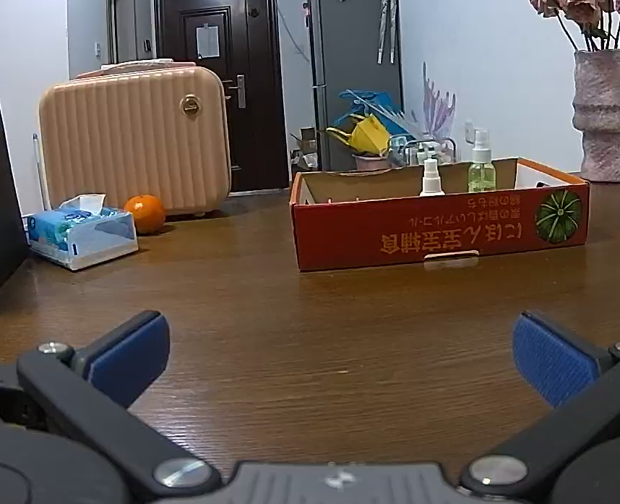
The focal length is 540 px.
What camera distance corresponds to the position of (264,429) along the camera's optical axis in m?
0.298

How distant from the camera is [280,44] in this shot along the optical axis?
4.794 metres

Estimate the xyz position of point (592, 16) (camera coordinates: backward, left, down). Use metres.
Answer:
(-0.668, -0.422, -0.342)

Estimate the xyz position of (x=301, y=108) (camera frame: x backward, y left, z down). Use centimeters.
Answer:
(-494.0, 8.5, -134.4)

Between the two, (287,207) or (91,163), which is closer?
(91,163)

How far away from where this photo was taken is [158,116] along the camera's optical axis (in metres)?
0.785

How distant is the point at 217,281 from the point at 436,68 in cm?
232.7

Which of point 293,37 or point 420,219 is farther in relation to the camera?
point 293,37

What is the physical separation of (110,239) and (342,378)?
409 mm

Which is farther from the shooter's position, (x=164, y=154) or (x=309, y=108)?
(x=309, y=108)

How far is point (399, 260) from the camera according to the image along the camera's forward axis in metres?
0.553

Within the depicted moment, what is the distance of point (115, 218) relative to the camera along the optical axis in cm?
64.5

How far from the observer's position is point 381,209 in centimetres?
53.6

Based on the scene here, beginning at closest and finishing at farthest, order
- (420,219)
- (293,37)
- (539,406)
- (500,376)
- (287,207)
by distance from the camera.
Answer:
1. (539,406)
2. (500,376)
3. (420,219)
4. (287,207)
5. (293,37)

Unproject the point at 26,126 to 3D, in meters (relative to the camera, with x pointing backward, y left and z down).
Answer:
(-2.746, 1.649, -0.668)

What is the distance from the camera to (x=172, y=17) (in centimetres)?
465.2

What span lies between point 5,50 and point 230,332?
301.0cm

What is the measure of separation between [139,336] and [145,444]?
2.33 inches

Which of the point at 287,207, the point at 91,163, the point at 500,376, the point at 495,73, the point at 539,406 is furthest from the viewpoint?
the point at 495,73

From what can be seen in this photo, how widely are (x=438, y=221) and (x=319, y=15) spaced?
117.32 inches

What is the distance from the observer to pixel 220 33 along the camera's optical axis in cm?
473.6

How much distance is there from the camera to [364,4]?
314.1cm

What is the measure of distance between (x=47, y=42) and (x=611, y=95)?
9.414 ft
